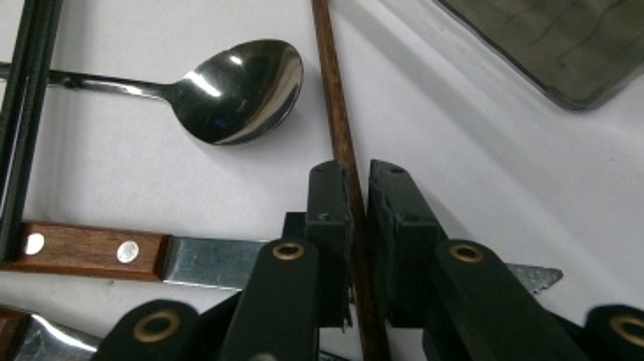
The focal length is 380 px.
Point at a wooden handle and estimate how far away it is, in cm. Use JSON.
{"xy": [67, 249], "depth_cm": 10.4}
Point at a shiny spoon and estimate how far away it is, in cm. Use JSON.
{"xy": [230, 99], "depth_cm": 11.3}
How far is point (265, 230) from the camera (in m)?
0.113
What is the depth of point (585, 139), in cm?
11.8
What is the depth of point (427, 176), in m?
0.117
